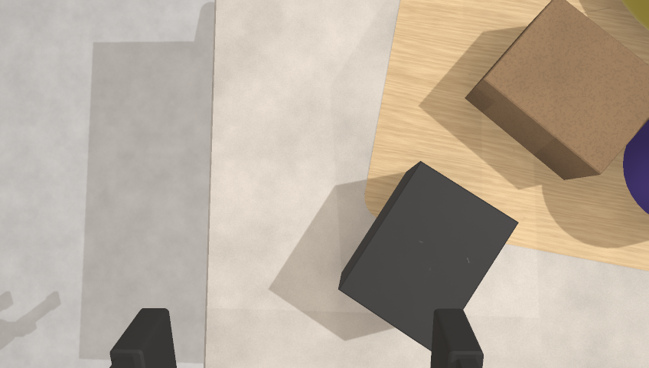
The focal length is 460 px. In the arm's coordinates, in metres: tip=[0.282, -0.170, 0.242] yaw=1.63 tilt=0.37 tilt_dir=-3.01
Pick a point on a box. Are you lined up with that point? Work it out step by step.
Box: at (425, 252)
Going straight down, the gripper lands at: (336, 256)
Error right in the image ≈ 0.055 m
Error up in the image ≈ 0.010 m
Image right, in the arm's axes = (cos(yaw), sin(yaw)) = (cos(1.63), sin(1.63)) = (-0.059, 0.998)
Image up, in the arm's axes = (-sin(yaw), cos(yaw)) = (-0.998, -0.059)
Move = error right × image right + error up × image up = 0.055 × (-0.059, 0.998) + 0.010 × (-0.998, -0.059) = (-0.013, 0.054) m
New position = tip + move = (0.282, -0.170) + (-0.013, 0.054) = (0.269, -0.116) m
Distance to move = √((-0.013)² + 0.054²) = 0.056 m
Lined up (within 0.02 m)? 0.056 ≥ 0.02, so no
